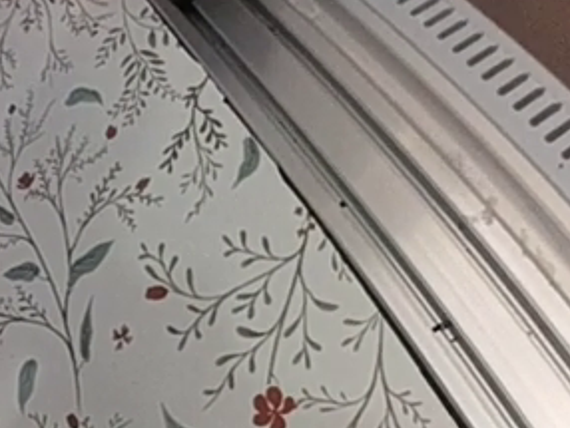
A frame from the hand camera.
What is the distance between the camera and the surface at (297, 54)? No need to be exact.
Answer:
Roughly 35 cm.
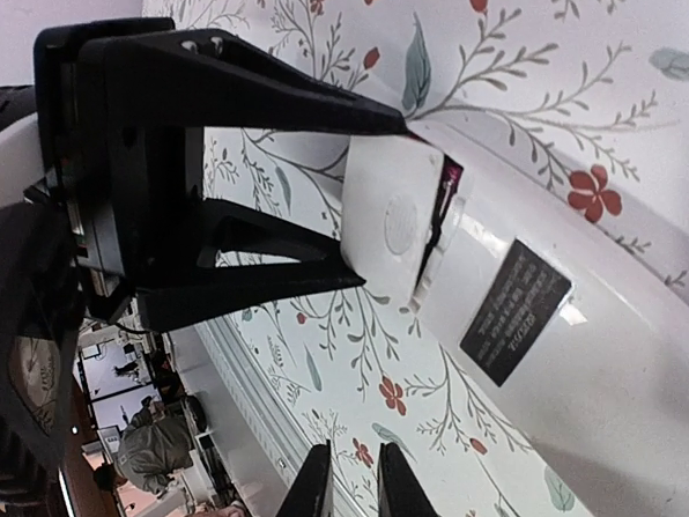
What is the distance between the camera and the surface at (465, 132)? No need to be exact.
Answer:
Roughly 11 cm.
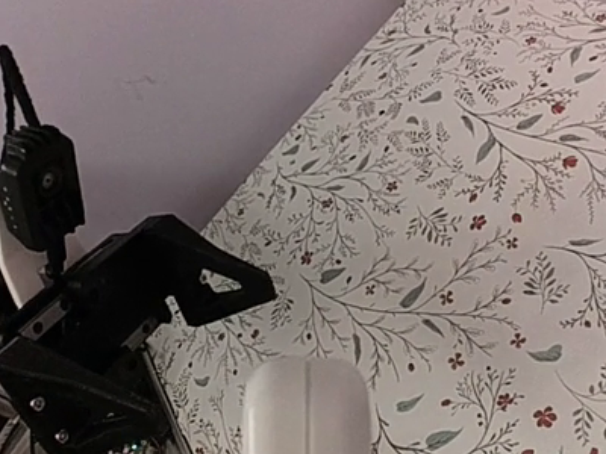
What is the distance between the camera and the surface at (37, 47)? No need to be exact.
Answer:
Roughly 61 cm.
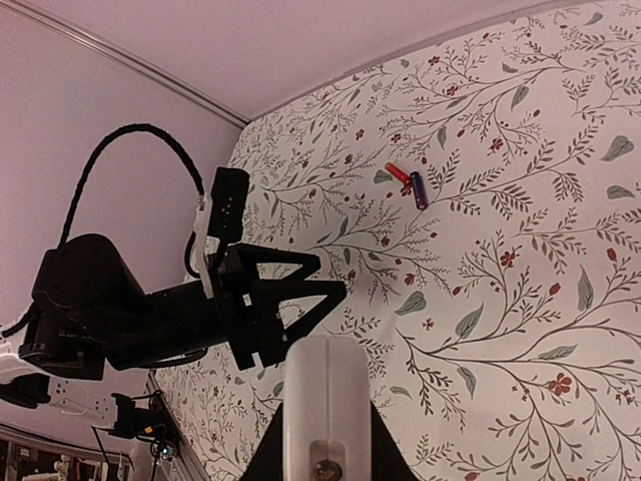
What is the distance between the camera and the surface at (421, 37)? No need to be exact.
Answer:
Roughly 44 cm.
